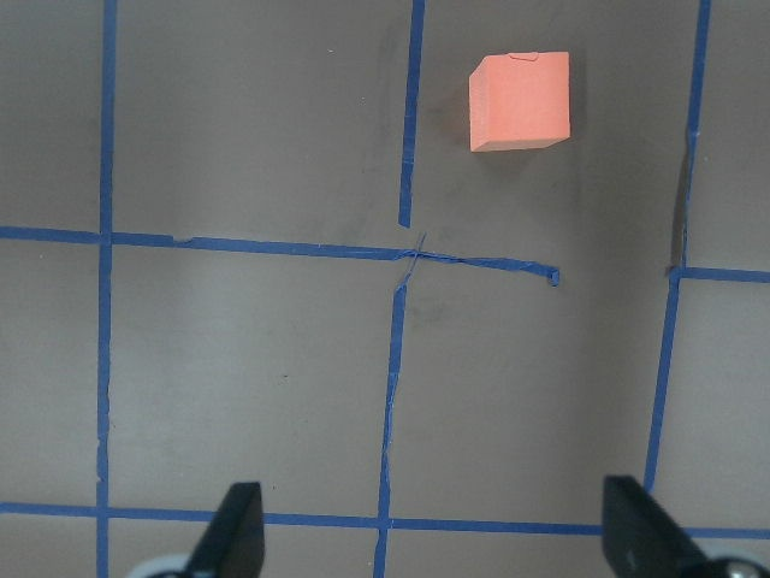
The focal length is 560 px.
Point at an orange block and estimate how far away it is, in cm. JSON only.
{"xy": [520, 89], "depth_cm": 39.9}
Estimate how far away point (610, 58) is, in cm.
45.6
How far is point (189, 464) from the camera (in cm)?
48.1
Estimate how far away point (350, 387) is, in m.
0.479
